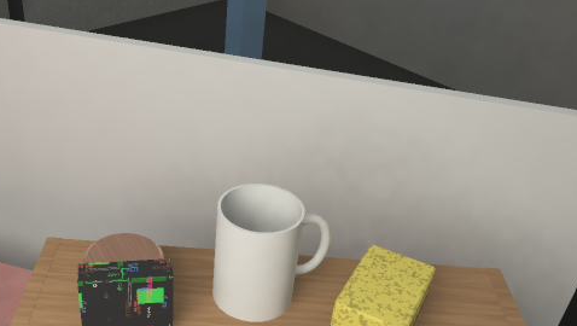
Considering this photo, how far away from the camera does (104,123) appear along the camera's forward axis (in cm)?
110.1

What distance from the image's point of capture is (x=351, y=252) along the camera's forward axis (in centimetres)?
112.9

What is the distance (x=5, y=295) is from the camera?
3.363ft

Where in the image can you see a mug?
(258,256)

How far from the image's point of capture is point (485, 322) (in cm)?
70.5

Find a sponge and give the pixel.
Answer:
(382, 301)

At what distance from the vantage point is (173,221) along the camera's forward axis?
1177mm

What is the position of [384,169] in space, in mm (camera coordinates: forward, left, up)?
(1038, -145, -11)

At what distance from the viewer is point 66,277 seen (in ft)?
2.249

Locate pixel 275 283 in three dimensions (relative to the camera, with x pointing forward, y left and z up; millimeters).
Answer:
(644, 12, -118)

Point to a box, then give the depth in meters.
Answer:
(126, 297), 0.599 meters

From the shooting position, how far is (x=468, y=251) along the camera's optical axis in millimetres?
1081

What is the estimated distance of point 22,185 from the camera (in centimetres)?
121.0
